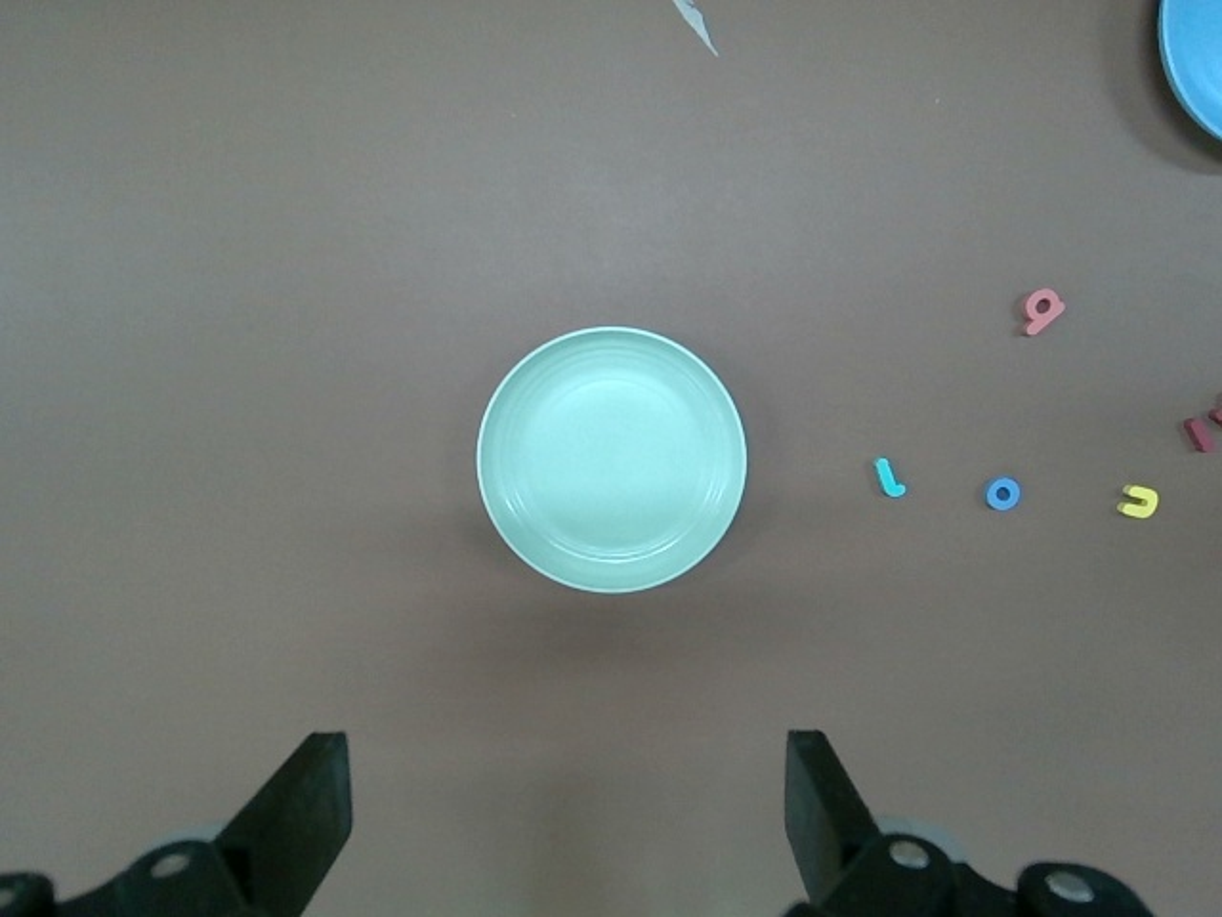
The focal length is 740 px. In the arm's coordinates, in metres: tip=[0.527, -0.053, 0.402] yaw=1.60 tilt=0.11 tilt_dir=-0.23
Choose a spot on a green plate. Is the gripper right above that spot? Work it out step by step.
Green plate: at (613, 444)
Going straight down, the gripper lands at: (618, 445)
Error right in the image ≈ -0.003 m
Error up in the image ≈ 0.001 m
Image right, in the arm's axes = (cos(yaw), sin(yaw)) = (cos(1.60), sin(1.60)) = (-0.029, 1.000)
Image up, in the arm's axes = (-sin(yaw), cos(yaw)) = (-1.000, -0.029)
Move = error right × image right + error up × image up = -0.003 × (-0.029, 1.000) + 0.001 × (-1.000, -0.029) = (-0.001, -0.003) m
New position = tip + move = (0.527, -0.053) + (-0.001, -0.003) = (0.526, -0.056) m
Length of the move = √((-0.001)² + (-0.003)²) = 0.003 m
Lined up (within 0.02 m)? 0.003 < 0.02, so yes
